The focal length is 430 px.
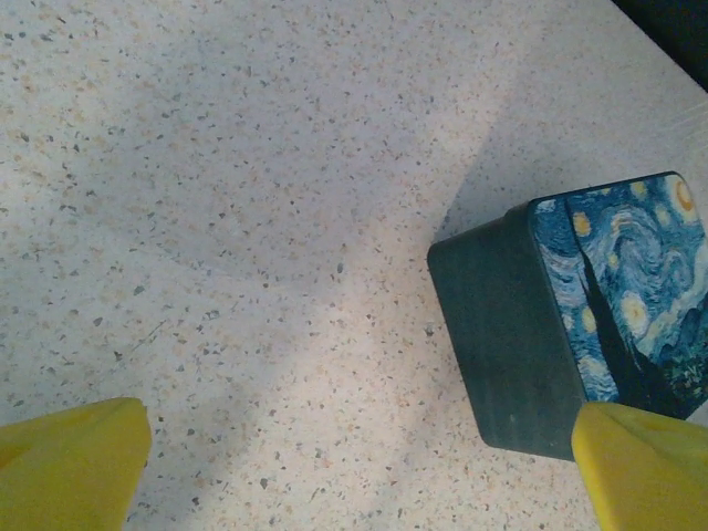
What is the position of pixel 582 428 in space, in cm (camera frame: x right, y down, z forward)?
(4.8, 3.5, 9.0)

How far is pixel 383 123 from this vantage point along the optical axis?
26.2cm

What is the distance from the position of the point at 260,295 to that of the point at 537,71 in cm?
31.0

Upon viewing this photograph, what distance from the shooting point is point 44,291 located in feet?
0.526

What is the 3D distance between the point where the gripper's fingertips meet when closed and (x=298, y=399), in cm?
11.3

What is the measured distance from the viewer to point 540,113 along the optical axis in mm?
349

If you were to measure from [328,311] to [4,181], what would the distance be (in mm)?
142

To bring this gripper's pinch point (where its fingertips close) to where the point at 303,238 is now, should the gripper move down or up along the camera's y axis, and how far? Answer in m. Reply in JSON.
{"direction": "up", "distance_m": 0.048}

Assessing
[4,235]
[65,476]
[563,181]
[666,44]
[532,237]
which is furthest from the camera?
[666,44]

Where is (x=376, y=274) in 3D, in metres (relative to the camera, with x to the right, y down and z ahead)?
(0.012, 0.005, 0.235)

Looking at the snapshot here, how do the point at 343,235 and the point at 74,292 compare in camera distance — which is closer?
the point at 74,292

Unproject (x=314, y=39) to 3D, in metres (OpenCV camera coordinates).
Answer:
(-0.023, -0.132, 0.250)

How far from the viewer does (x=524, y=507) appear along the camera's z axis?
25.1 centimetres

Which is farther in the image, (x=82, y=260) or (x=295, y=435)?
(x=295, y=435)

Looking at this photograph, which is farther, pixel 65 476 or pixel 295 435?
pixel 295 435

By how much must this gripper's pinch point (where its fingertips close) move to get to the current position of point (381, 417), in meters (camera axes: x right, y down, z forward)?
(0.012, 0.043, 0.125)

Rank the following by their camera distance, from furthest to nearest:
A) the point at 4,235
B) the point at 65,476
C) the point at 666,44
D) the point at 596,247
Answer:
the point at 666,44
the point at 596,247
the point at 4,235
the point at 65,476

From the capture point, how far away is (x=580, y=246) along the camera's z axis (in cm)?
20.6

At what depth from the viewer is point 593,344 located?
7.67 inches

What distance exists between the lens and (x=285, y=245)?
0.213 meters

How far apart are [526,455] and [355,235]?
0.169m

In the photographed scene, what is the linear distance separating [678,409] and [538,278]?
11.1 cm

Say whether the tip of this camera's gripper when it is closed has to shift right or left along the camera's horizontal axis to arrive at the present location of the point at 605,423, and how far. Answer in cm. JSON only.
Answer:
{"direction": "right", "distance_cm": 4.7}

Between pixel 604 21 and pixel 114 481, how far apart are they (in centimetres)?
56.2

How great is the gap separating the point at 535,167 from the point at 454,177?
9.0cm

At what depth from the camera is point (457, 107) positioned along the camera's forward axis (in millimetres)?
299

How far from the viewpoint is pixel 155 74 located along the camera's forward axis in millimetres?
199
